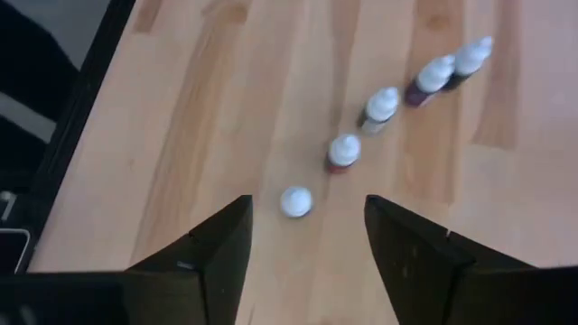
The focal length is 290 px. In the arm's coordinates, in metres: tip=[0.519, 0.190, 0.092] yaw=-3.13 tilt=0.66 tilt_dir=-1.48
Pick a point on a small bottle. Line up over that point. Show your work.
Small bottle: pixel (432, 78)
Where the gripper would land: (313, 230)
Gap right in the image ≈ 0.078 m
Gap up in the image ≈ 0.093 m
Image right, in the arm's axes = (cos(yaw), sin(yaw)) = (cos(-3.13), sin(-3.13)) = (-1.000, -0.012)
Image up, in the arm's axes = (-sin(yaw), cos(yaw)) = (0.012, -1.000)
Move = gap right × image right + gap up × image up = 0.078 × (-1.000, -0.012) + 0.093 × (0.012, -1.000) = (-0.077, -0.094) m
Goal = tip + move = (0.519, 0.190) + (-0.077, -0.094) = (0.442, 0.096) m
Distance to move = √((-0.077)² + (-0.094)²) = 0.122 m
Lined up to begin with (within 0.02 m)? 0.122 ≥ 0.02, so no
